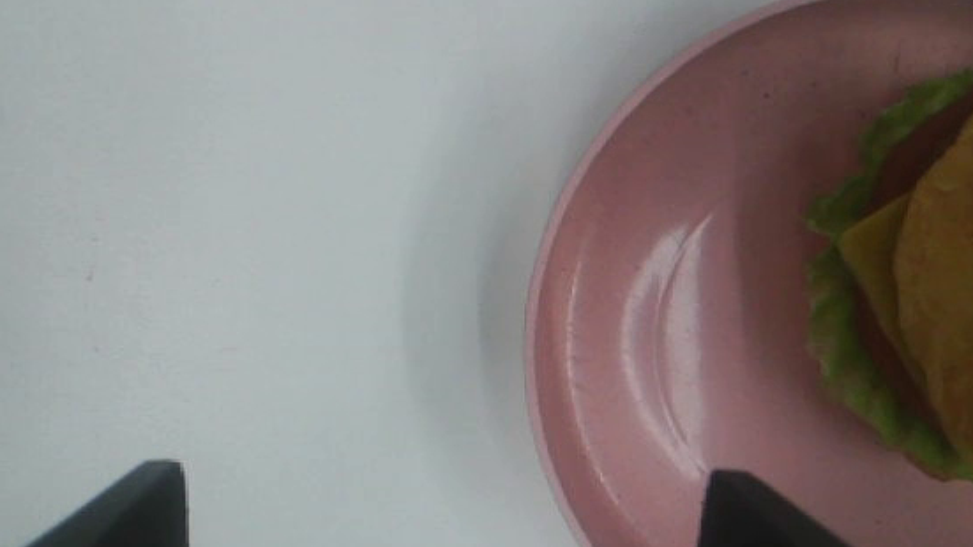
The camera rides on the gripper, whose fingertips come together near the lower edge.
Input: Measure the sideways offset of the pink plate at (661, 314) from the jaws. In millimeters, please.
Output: right by 66mm
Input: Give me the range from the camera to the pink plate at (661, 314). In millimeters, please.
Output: 262mm
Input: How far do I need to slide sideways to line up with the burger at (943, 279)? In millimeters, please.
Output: right by 108mm
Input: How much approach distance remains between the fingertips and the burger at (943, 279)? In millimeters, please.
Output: 77mm
